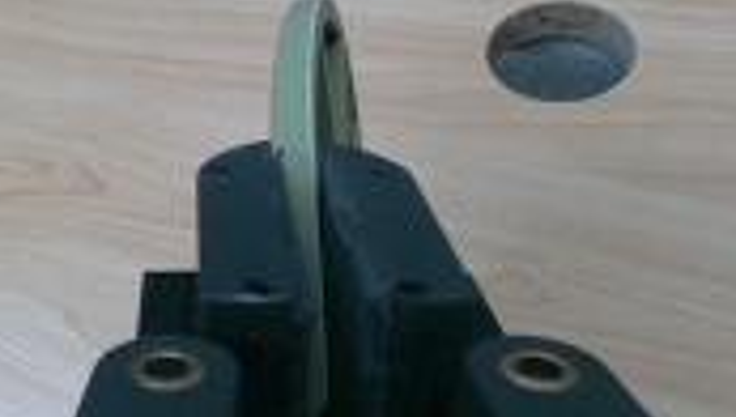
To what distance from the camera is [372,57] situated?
346 mm

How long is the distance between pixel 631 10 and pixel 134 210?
191 mm

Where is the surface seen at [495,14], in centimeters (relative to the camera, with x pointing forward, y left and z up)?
(35.3, -4.6, 7.2)

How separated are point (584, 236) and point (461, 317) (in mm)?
220

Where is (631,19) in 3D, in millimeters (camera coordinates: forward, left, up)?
(343, -91, 67)

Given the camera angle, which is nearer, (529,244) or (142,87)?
(529,244)

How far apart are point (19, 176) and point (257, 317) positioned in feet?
0.930

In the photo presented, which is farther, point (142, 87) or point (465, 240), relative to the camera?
point (142, 87)

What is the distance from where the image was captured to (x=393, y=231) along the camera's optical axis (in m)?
0.089

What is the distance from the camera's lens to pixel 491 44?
0.348 m

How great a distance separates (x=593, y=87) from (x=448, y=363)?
0.889ft

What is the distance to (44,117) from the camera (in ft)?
1.145

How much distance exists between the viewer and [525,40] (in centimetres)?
35.8

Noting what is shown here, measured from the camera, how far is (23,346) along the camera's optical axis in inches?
11.35

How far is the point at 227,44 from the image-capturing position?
360 mm

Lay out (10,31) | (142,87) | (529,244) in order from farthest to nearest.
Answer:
(10,31) > (142,87) > (529,244)

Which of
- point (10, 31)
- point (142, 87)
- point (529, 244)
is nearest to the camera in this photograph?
point (529, 244)

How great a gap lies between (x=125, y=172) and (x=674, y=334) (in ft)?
0.607

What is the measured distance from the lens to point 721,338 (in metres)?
0.269

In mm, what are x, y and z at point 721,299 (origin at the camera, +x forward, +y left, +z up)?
(276, -95, -25)

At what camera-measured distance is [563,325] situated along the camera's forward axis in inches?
10.83

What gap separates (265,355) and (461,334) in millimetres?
16
